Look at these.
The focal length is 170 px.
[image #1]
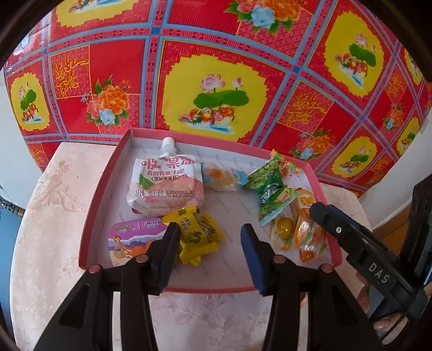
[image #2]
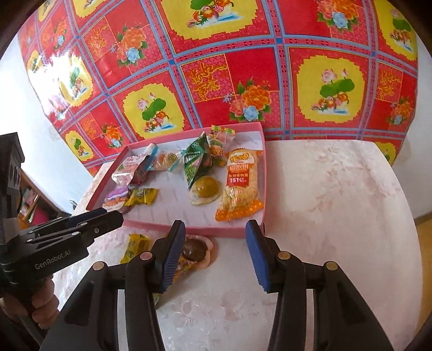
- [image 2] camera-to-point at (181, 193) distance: 22.3 cm.
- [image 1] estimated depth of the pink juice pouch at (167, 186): 14.7 cm.
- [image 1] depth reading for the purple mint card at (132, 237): 12.4 cm.
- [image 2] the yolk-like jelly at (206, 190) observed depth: 19.8 cm.
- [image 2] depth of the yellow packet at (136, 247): 16.3 cm.
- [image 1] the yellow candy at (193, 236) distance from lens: 13.4 cm.
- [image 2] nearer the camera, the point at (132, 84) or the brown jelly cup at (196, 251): The brown jelly cup at (196, 251).
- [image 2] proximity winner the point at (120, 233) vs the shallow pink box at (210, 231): The shallow pink box at (210, 231).
